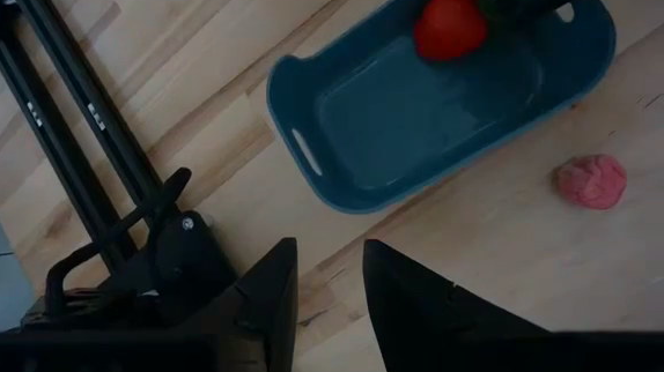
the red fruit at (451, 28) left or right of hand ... Right
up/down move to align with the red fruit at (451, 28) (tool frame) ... Up: 7 cm
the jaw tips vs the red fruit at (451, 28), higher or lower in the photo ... Lower
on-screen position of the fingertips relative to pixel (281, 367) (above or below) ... Above
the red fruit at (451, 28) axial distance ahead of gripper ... 13 cm
